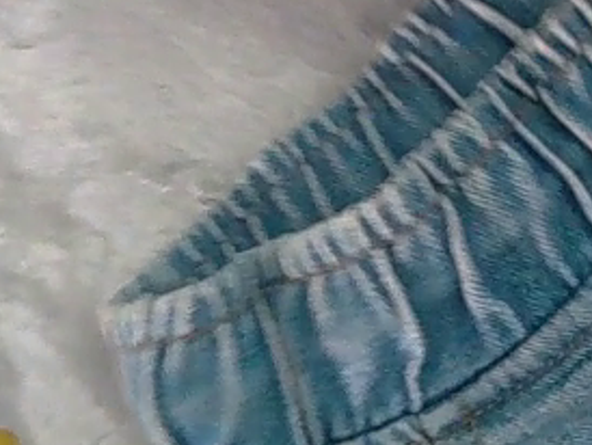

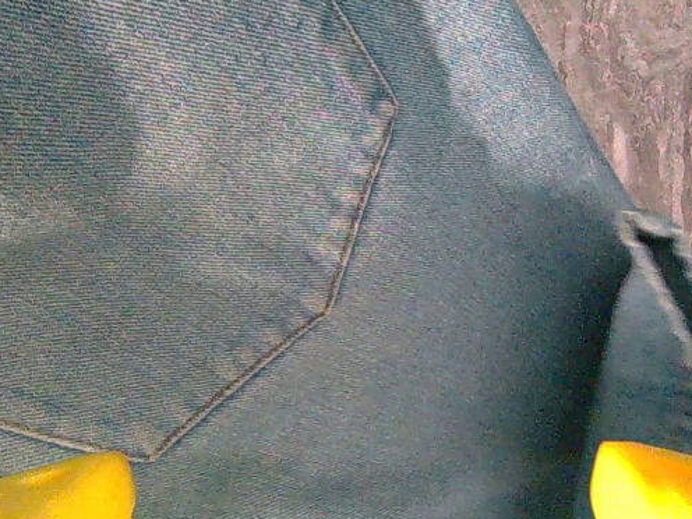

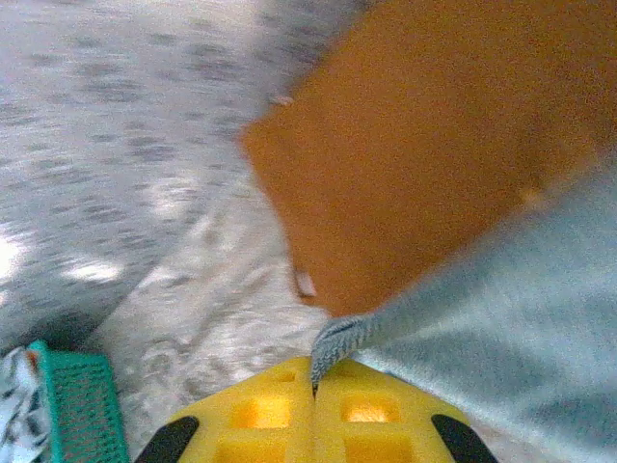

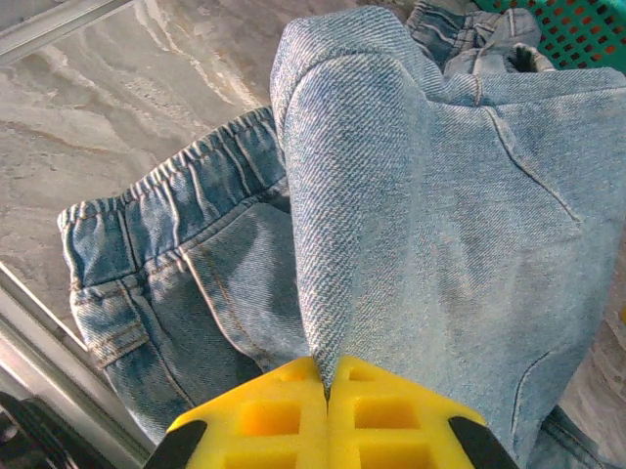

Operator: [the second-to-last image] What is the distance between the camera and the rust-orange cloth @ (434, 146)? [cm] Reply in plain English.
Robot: The camera is separated from the rust-orange cloth @ (434, 146) by 26.2cm.
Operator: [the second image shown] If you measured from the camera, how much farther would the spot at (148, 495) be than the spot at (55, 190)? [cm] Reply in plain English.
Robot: The additional distance from the camera to the spot at (148, 495), beyond the spot at (55, 190), is 2.7cm.
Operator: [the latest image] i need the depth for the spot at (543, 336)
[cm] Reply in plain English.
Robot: Looking through the camera, the spot at (543, 336) is about 20.1cm away.
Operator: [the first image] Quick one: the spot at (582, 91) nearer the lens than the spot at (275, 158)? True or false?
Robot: true
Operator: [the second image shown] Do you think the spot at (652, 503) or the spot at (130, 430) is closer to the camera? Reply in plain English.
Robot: Looking at the spot at (652, 503) and the spot at (130, 430), what sits nearer the lens is the spot at (652, 503).
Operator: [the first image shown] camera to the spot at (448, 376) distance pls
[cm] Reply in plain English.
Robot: Relative to the camera, the spot at (448, 376) sits at a depth of 17.5cm.
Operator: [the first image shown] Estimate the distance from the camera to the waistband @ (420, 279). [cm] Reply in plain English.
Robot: In camera coordinates, the waistband @ (420, 279) has a depth of 17.2cm.
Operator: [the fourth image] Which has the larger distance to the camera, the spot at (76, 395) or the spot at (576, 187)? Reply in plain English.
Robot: For the spot at (76, 395) versus the spot at (576, 187), the deeper object is the spot at (76, 395).
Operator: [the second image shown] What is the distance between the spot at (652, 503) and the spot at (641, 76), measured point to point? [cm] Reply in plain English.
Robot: From the spot at (652, 503) to the spot at (641, 76) it is 26.8cm.
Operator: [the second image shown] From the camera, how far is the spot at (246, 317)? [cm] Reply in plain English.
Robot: Seen from the camera, the spot at (246, 317) lies at a depth of 16.6cm.
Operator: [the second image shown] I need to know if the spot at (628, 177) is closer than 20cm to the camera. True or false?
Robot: false
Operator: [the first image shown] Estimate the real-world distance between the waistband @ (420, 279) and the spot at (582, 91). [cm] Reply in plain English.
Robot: The direct distance between the waistband @ (420, 279) and the spot at (582, 91) works out to 5.1cm.
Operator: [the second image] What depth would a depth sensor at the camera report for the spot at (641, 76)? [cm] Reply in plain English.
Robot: Seen from the camera, the spot at (641, 76) lies at a depth of 28.1cm.
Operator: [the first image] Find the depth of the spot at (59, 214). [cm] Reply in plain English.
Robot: The camera sees the spot at (59, 214) at a depth of 21.4cm.
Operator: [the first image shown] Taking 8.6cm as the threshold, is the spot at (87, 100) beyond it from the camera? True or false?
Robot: true
